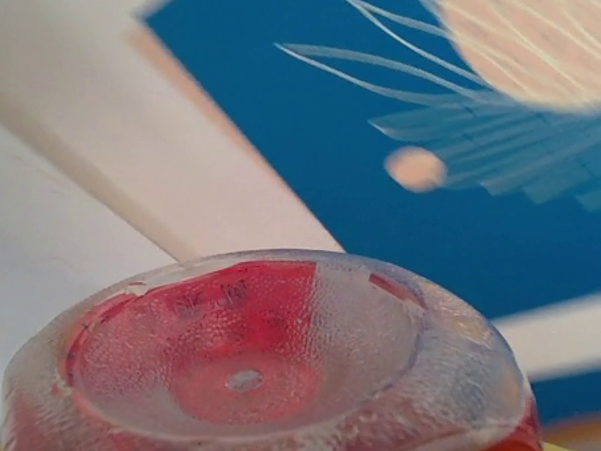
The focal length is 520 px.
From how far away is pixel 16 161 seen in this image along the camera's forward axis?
34.4 cm

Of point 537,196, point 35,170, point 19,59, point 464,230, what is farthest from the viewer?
point 464,230

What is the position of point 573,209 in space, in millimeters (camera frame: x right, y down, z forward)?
(204, -11, 403)

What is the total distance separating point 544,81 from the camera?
0.326m

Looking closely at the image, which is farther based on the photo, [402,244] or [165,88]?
[402,244]

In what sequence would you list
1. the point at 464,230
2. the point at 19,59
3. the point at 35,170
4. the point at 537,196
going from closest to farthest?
the point at 19,59, the point at 35,170, the point at 537,196, the point at 464,230

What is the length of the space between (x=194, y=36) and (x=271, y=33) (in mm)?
46

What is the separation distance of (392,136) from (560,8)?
0.116m

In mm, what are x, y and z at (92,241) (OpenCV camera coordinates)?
(-153, 12, 376)

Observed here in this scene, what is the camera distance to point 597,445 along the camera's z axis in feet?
2.419

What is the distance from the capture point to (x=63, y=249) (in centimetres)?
35.1

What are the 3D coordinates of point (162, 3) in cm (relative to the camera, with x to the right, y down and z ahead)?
(-7.8, -12.4, 29.7)

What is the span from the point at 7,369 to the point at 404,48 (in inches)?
11.57

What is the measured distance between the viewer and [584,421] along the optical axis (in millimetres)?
679

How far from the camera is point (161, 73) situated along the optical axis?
329mm

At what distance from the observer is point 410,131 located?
1.169 feet

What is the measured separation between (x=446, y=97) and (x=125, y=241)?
25.5cm

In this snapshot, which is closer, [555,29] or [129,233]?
[555,29]

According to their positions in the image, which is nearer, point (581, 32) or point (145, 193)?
point (581, 32)

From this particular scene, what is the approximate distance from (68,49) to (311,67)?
14.9cm

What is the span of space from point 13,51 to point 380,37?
22.3 cm

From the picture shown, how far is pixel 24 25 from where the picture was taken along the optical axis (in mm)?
307

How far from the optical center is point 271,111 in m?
0.348
